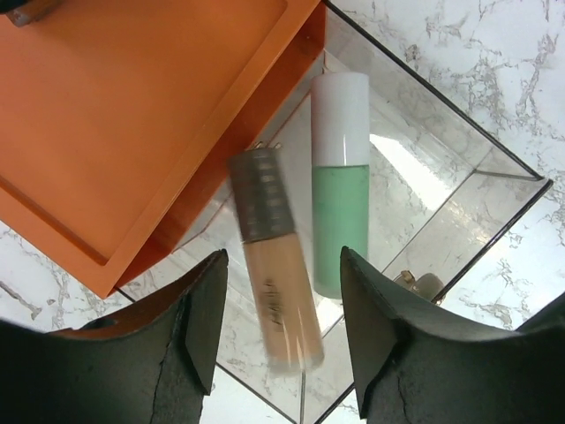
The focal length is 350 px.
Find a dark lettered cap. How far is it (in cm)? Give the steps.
Location: (259, 193)
Edges: (248, 150), (270, 238)
Apparent span = √((270 - 248)² + (238 - 150)²) = 91 px
True span ≈ 4.7 cm
Distance = focal length × true span / apparent span = 350 × 4.7 / 91 = 18.1 cm
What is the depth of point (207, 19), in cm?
13.3
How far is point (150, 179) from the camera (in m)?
0.146
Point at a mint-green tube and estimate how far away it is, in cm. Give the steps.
Location: (340, 187)
Edges: (313, 231), (367, 231)
Apparent span = 367 - 313 = 54 px
True span ≈ 2.9 cm
Distance = focal length × true span / apparent span = 350 × 2.9 / 54 = 18.8 cm
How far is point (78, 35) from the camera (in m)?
0.140
